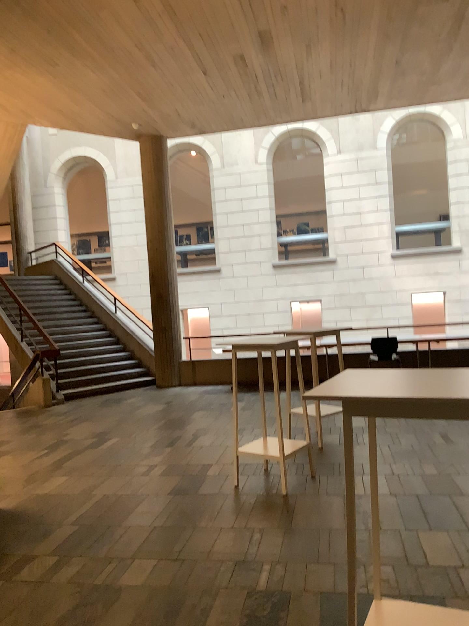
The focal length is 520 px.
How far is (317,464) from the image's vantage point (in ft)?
15.1

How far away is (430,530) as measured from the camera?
3.19 m

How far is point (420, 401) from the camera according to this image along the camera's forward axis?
4.94 feet

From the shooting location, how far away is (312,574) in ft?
9.12

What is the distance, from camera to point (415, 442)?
16.3 ft

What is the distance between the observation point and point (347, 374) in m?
1.92

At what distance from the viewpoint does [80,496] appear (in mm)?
4180

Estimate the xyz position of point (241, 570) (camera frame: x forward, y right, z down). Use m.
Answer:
(2.87, 0.04, 1.42)

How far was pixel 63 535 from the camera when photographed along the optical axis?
3.46 meters

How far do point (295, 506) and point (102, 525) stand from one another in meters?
1.34

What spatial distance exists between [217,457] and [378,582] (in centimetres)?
253

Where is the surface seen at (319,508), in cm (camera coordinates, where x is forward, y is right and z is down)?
(362, 59, 137)

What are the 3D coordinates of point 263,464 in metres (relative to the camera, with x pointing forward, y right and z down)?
(4.61, 0.25, 1.36)

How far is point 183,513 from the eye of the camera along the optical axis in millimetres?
3705

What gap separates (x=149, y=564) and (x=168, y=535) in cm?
37
